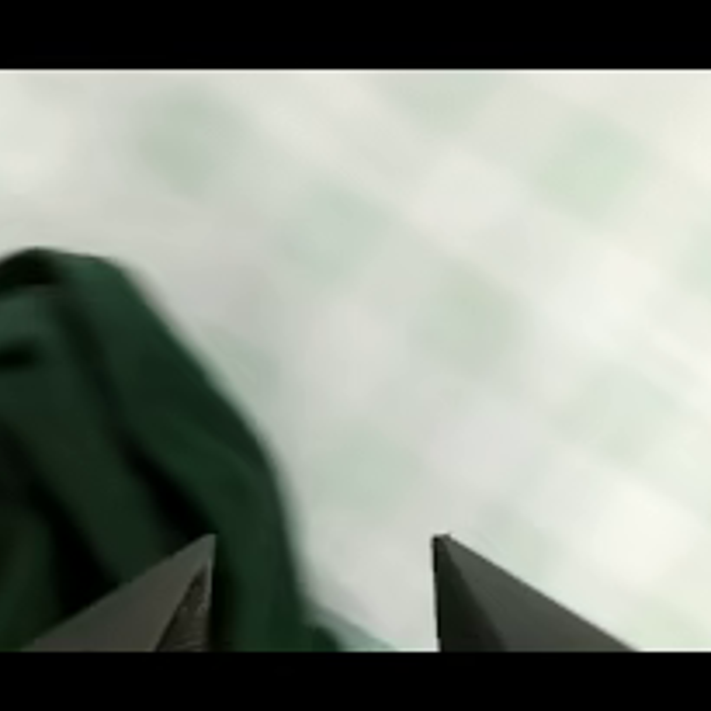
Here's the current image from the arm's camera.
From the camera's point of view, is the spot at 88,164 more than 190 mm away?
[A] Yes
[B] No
[A] Yes
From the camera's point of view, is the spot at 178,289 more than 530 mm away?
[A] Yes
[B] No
[B] No
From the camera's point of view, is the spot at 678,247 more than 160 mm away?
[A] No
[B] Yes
[B] Yes
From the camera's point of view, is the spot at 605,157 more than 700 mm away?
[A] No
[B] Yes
[A] No
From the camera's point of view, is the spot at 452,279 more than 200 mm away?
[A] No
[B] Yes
[B] Yes
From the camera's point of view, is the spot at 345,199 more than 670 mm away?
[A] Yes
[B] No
[B] No
